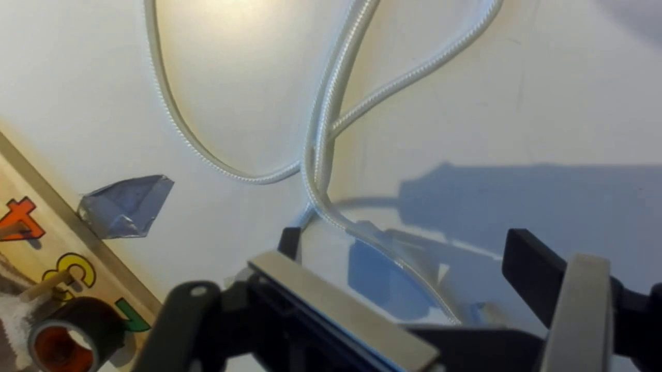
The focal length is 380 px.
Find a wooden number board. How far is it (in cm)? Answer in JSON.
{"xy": [47, 201], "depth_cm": 23.8}
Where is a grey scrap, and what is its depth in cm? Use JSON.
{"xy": [129, 207], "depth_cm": 24.6}
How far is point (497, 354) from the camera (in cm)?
8.6
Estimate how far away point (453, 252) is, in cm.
23.9
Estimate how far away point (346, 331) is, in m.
0.08
